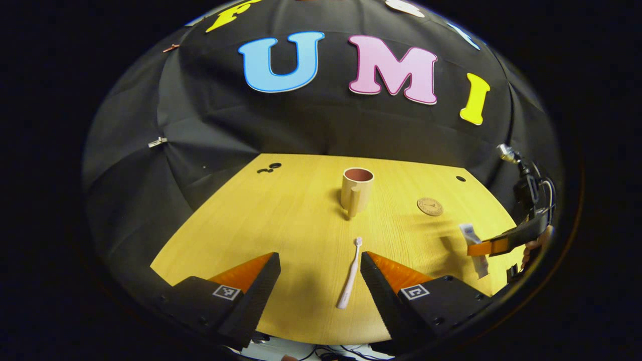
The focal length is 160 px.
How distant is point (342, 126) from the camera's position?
60.3 centimetres

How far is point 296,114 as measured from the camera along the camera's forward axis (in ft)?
1.90

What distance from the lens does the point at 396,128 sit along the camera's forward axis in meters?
0.57

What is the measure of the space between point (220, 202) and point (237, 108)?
447 millimetres

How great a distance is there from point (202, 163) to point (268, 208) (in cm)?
48.3

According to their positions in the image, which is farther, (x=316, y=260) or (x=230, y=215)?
(x=230, y=215)

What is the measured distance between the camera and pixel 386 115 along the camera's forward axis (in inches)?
20.98

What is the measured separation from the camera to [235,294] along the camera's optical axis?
62 millimetres

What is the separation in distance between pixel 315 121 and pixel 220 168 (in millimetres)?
513

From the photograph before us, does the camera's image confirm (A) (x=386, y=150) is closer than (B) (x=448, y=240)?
No

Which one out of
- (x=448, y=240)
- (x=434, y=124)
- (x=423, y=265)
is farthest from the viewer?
(x=434, y=124)

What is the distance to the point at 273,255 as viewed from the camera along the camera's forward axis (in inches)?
5.35

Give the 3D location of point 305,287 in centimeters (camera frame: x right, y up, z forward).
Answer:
(-2.5, -20.0, 22.1)

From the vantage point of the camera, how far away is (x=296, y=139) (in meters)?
0.67

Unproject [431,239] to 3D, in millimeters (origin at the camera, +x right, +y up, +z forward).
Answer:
(270, -151, 298)

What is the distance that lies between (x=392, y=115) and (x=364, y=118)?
0.12 metres

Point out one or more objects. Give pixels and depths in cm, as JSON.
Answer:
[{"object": "toothbrush", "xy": [352, 275], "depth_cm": 23.6}]

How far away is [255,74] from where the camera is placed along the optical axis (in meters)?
0.43
